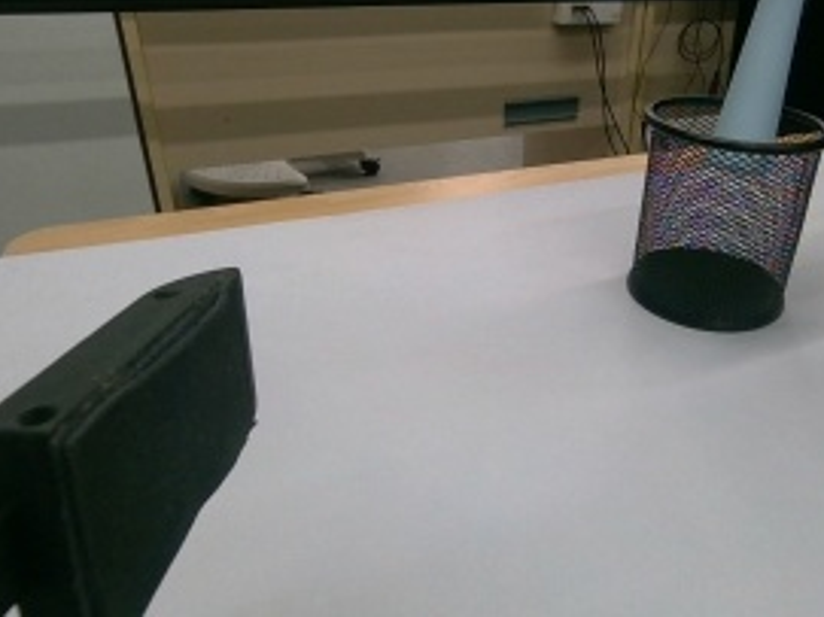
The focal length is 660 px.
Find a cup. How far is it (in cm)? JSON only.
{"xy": [728, 186], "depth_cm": 29.2}
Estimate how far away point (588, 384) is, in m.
0.284
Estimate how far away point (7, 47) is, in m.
1.127
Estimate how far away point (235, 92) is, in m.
1.346
